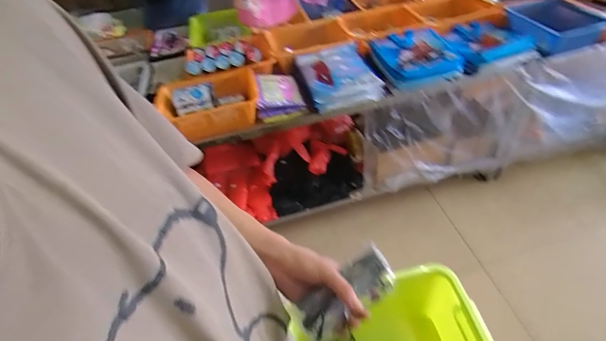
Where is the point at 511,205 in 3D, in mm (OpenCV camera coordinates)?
(1186, 201, 1790)

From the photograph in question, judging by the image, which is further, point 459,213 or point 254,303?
point 459,213

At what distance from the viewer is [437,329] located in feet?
3.436

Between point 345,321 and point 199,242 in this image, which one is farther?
point 345,321

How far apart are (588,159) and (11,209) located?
2.558 metres

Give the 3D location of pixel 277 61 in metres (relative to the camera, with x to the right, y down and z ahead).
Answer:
(-0.108, -0.481, 1.501)

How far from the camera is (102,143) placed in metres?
0.268

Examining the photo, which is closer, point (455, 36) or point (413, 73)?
point (413, 73)

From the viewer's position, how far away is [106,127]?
0.278 metres

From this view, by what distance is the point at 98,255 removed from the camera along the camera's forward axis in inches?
9.10

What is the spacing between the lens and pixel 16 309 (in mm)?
187

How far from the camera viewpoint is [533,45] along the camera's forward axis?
139.7cm

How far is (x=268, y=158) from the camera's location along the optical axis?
1.793m

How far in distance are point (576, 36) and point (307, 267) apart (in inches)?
68.88

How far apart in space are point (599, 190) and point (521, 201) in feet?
1.348

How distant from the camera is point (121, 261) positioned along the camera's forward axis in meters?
0.245

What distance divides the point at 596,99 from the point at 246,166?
2.111 m

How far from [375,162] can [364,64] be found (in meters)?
0.539

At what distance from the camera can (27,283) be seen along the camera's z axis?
194mm

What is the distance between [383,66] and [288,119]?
0.481 m

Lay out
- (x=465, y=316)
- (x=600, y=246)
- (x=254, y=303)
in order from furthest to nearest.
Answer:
(x=600, y=246) → (x=465, y=316) → (x=254, y=303)

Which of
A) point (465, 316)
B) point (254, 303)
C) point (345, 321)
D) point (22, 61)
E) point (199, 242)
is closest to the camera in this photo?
point (22, 61)

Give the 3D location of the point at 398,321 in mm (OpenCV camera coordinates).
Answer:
(336, 529, 1130)
